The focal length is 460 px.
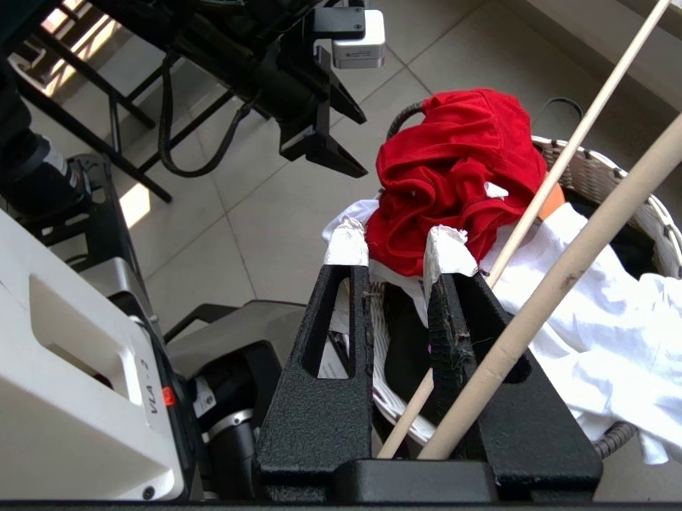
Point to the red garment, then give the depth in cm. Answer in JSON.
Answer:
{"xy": [454, 169], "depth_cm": 45.1}

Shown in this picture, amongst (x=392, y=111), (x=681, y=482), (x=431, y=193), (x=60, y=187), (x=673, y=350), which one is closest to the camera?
(x=673, y=350)

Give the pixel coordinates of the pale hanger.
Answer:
[611, 223]

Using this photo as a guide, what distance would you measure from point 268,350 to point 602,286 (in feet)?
1.567

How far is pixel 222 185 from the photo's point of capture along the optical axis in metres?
1.336

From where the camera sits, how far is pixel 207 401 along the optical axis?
2.606 ft

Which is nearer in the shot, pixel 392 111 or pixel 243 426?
pixel 243 426

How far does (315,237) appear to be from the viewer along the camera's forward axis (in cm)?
109.1

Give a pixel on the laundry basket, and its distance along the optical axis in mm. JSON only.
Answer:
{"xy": [668, 226], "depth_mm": 404}

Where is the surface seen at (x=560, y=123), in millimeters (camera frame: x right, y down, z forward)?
(416, -249, 859)

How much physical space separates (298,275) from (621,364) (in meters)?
0.779

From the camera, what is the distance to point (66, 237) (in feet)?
2.438

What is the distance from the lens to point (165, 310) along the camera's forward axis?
1.277 meters

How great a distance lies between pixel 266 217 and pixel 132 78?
0.768 metres

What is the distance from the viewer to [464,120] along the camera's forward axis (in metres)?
0.481

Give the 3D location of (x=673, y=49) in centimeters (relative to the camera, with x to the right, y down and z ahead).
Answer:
(44.0, -27.3, 59.4)

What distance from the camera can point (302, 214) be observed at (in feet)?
3.718

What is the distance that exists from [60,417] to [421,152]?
0.394 meters

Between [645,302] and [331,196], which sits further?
[331,196]

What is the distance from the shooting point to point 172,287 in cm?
129.7
